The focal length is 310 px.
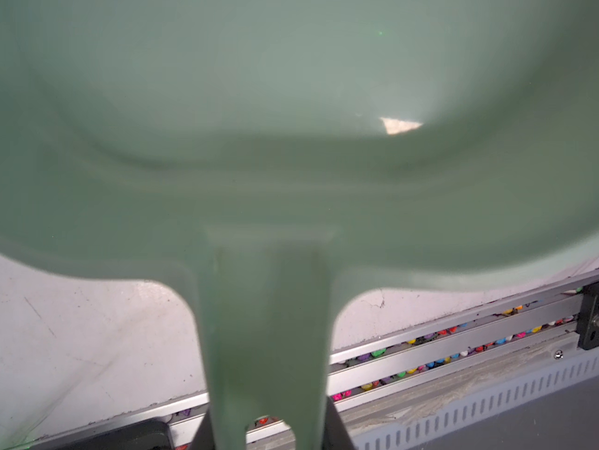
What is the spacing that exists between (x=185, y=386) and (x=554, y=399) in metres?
0.41

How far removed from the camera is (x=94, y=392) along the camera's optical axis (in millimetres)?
191

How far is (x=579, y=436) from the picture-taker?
41.3cm

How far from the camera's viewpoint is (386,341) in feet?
0.88

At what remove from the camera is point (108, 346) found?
0.19 meters

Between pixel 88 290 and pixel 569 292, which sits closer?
pixel 88 290

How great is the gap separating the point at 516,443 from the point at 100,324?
1.480 feet

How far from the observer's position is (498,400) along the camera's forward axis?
1.112ft

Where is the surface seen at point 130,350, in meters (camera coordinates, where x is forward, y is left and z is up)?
(0.192, 0.110, -0.076)

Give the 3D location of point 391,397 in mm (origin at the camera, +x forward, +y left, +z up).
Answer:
(286, -81, -146)

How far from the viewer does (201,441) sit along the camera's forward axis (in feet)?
0.23

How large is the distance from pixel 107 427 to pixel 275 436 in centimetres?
12.9

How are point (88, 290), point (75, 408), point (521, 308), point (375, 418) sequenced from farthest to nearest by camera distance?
1. point (521, 308)
2. point (375, 418)
3. point (75, 408)
4. point (88, 290)

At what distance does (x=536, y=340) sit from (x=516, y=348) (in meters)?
0.03

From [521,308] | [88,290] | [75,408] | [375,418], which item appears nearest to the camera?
[88,290]

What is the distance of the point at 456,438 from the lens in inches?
13.06

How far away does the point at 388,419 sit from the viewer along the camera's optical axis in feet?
0.95

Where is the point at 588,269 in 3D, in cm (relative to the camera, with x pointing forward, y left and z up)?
(33.1, -28.0, -4.2)

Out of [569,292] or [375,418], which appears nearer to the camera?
[375,418]

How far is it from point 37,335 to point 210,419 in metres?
0.16

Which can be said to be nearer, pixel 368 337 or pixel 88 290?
pixel 88 290

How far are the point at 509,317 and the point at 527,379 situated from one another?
8.4 cm

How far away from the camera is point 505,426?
1.167ft
